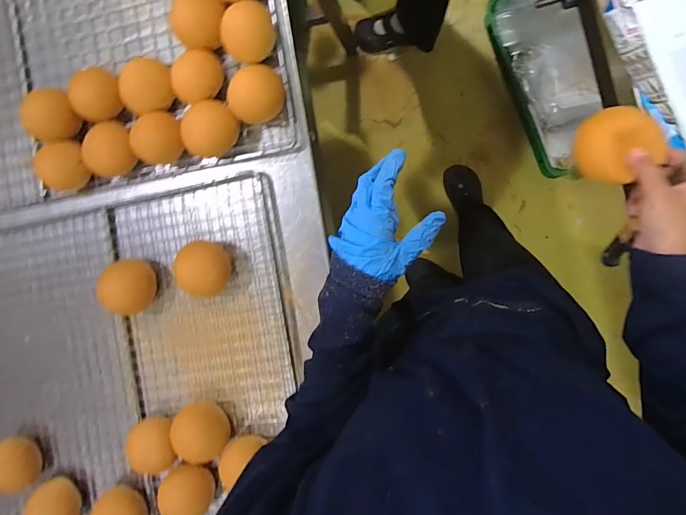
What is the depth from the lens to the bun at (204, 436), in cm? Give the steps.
Opposite edges: (200, 401), (200, 465)
Physical size across the view ≈ 9.1 cm
Size in pixels = 465 - 401 = 64 px
Focal length ≈ 400 px
Distance = focal length × physical size / size in pixels = 400 × 9.1 / 64 = 56.9 cm
